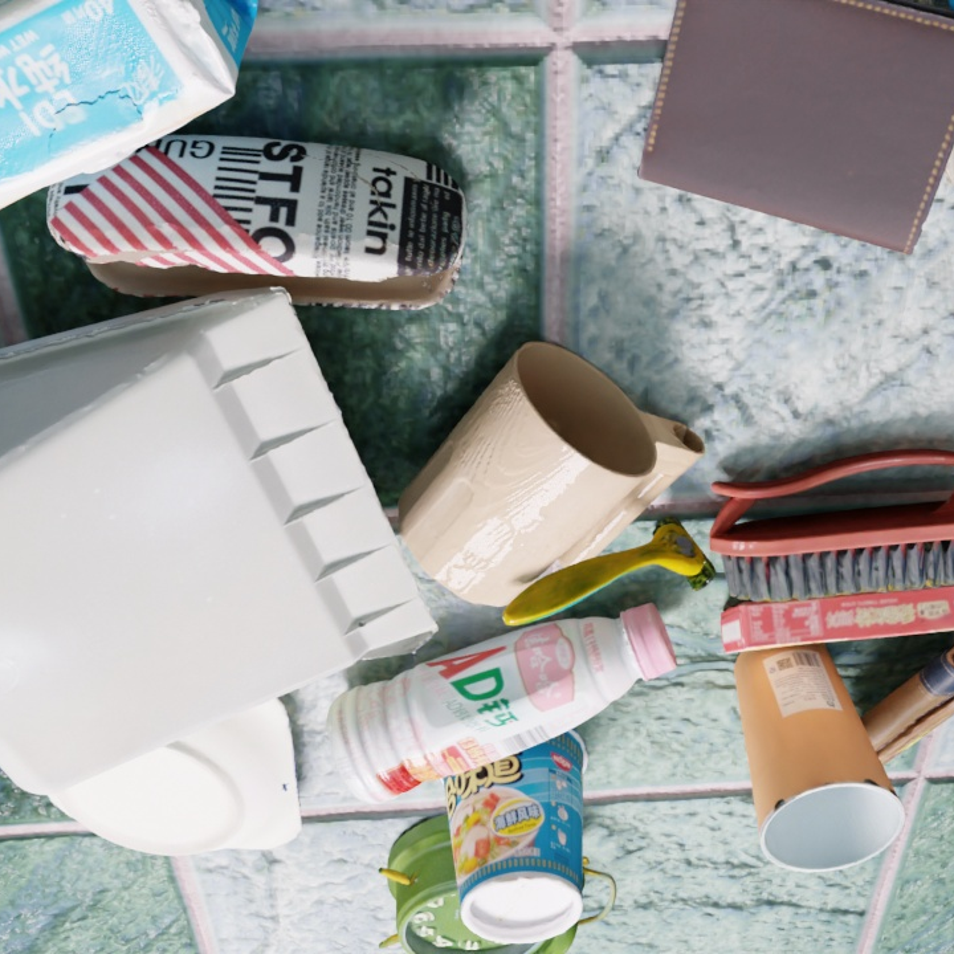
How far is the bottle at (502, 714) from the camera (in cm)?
69.2
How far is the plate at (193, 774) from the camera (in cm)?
71.7
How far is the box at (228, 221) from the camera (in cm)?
50.9
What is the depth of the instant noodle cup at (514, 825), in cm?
73.6
